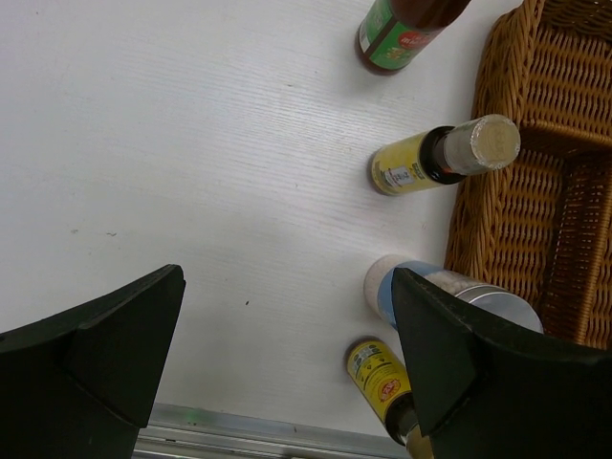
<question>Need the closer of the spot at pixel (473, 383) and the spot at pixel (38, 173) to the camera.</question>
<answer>the spot at pixel (473, 383)</answer>
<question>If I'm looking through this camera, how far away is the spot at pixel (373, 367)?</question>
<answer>approx. 0.29 metres</answer>
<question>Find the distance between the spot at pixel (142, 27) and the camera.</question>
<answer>approx. 0.31 metres</answer>
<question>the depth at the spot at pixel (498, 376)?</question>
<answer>approx. 0.07 metres</answer>
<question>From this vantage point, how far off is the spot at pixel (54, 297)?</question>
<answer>approx. 0.31 metres</answer>
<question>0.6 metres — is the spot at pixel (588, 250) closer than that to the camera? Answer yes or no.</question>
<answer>yes</answer>
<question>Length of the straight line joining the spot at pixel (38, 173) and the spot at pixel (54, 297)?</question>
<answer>approx. 0.10 metres</answer>
